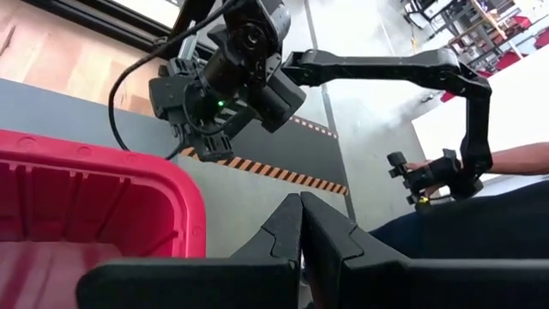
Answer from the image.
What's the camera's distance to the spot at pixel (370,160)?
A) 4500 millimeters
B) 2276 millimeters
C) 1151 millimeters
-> B
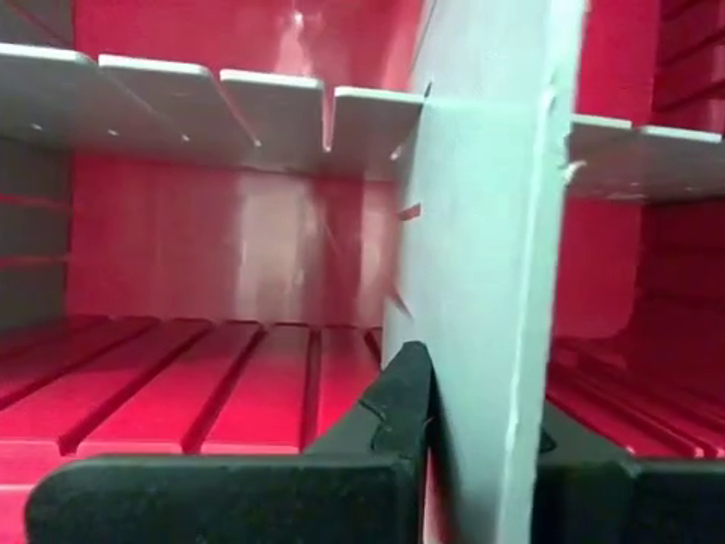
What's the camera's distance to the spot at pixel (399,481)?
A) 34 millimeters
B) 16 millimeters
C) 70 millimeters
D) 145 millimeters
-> A
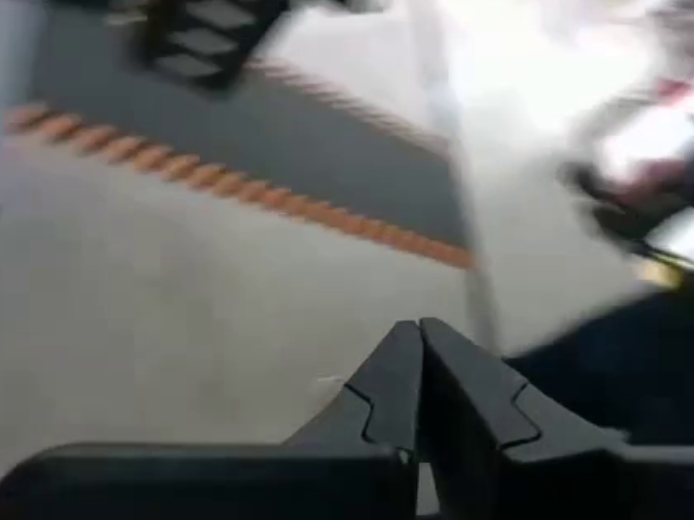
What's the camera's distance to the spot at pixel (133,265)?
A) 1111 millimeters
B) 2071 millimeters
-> A
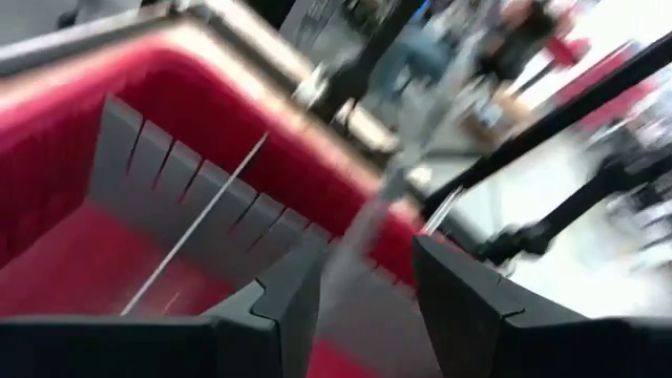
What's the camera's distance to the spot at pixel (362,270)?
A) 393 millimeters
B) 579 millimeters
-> A
